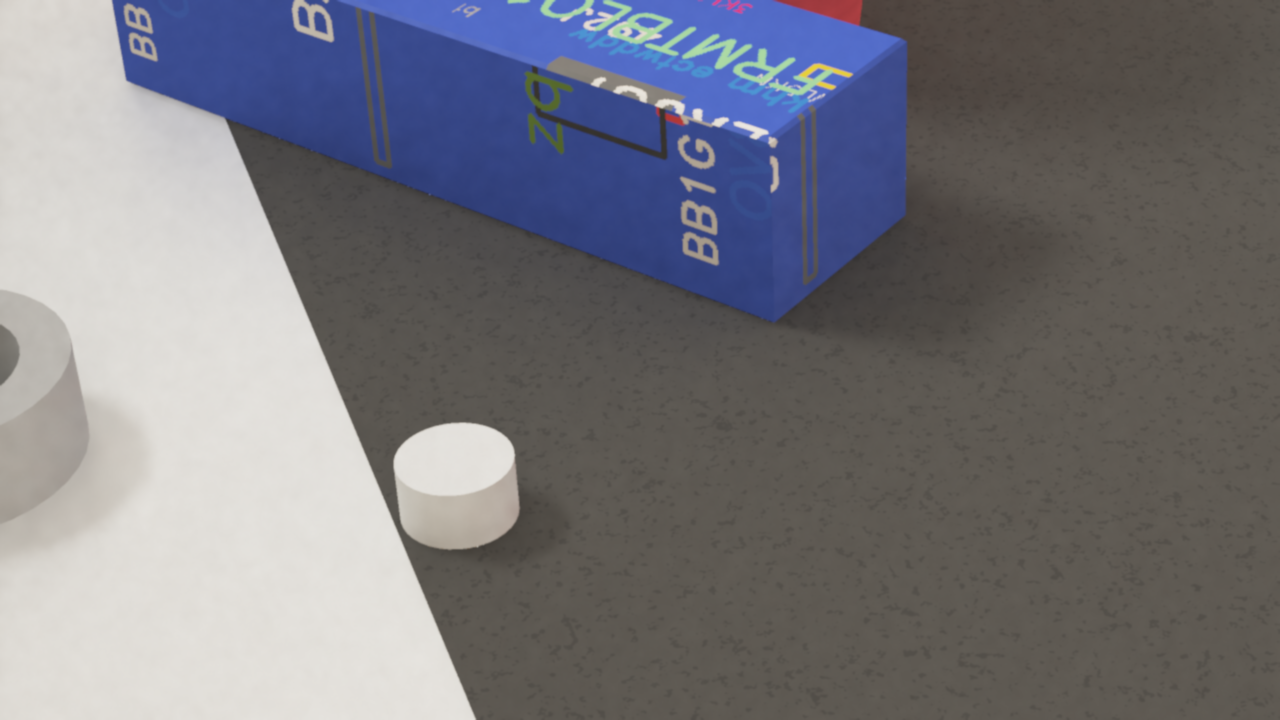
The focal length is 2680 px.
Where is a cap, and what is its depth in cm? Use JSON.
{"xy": [457, 486], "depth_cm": 43.8}
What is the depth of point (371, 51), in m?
0.52
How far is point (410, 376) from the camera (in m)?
0.48
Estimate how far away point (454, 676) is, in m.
0.42
